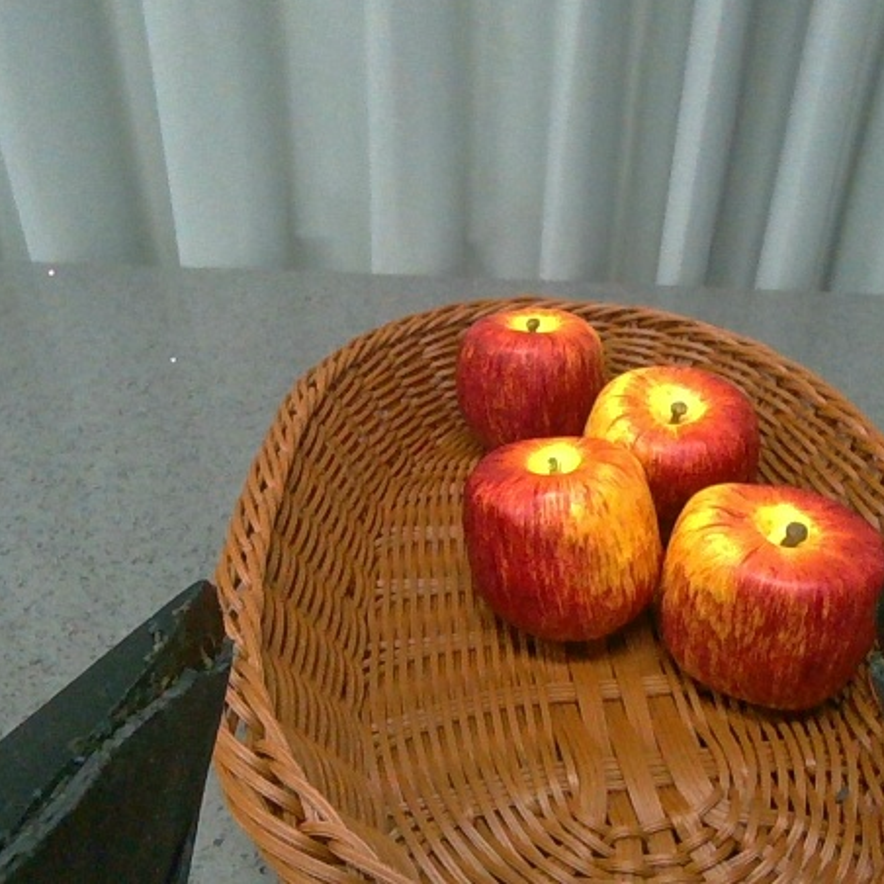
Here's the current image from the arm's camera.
Query: left/right distance from the fingertips to the basket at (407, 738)
Result: 2.7 cm to the left
Query: Does the TCP fall short of the basket after 5 cm along its heading? (Y/N)
Result: Y
Query: How far across, left or right, is the apple at (564, 540) from the jaws?
Result: 2.3 cm to the right
Query: in gripper frame, up/down to the basket?
Result: 13.7 cm down
